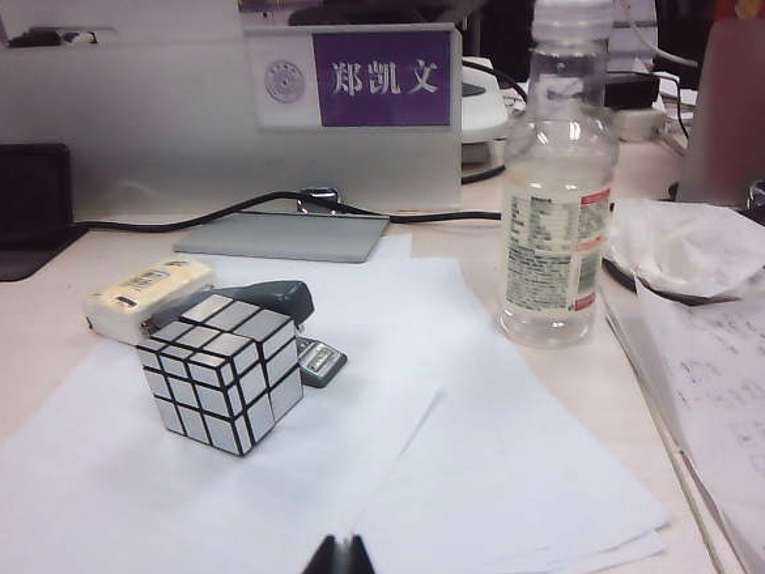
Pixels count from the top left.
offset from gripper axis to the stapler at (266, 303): 3 inches to the left; 4 inches down
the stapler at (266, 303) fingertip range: 10 inches
